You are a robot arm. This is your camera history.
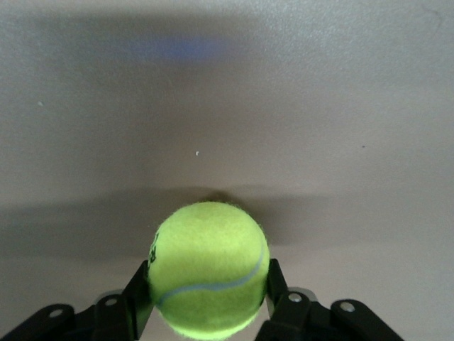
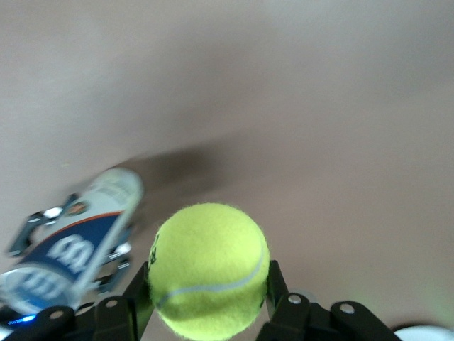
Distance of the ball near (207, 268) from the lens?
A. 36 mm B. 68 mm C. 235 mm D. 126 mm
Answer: D
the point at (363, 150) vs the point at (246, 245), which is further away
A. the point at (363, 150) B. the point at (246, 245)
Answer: A
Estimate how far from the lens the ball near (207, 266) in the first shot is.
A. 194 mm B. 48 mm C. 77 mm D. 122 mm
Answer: D
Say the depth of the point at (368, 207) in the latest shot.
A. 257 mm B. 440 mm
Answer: B
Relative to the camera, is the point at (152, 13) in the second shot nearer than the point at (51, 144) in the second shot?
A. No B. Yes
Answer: B
